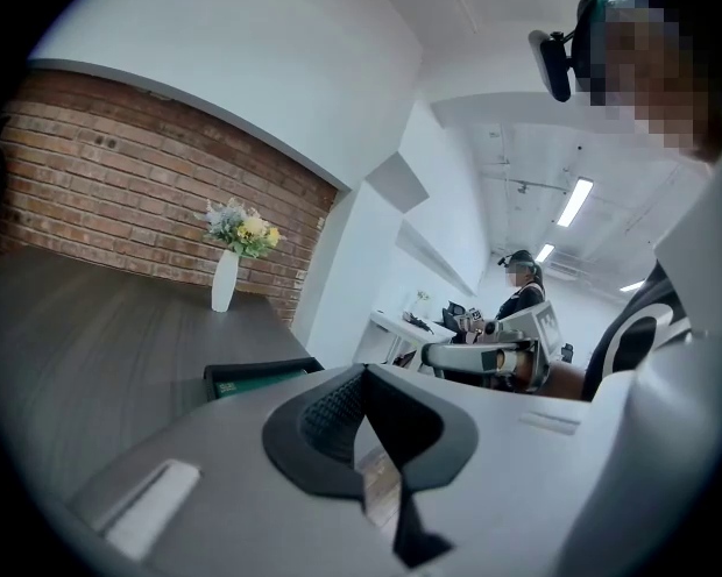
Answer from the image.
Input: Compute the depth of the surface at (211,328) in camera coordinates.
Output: roughly 0.404 metres
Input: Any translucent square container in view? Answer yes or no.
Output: no
